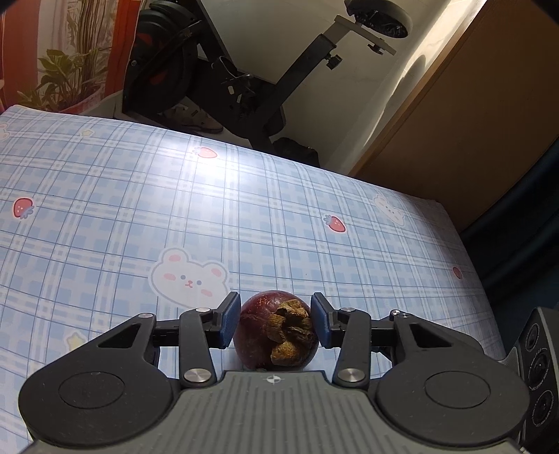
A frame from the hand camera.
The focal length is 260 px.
1. If I'm looking through this camera, how far away is the blue checked tablecloth at (105, 210)? A rough figure will do.
8 inches
2. Between the brown cabinet at (472, 122) and the dark purple mangosteen at (259, 332), which is further from where the shot was taken?
the brown cabinet
3. Quick one: depth of the spot at (308, 98)? A rough figure will do.
42 inches
4. What's the as-the-crow-flies distance from the dark purple mangosteen at (259, 332) to the blue checked tablecloth at (105, 210)? A rough figure will do.
7 inches
